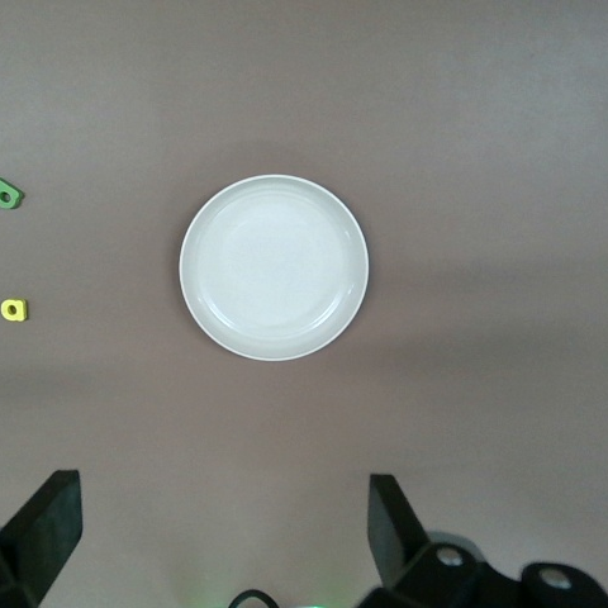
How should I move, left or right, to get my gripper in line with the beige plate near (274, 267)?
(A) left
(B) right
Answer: B
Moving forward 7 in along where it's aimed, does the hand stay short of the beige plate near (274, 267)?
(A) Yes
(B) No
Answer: A
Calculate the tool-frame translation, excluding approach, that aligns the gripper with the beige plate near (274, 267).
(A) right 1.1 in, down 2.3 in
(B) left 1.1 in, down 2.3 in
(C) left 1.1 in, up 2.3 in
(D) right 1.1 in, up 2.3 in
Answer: D
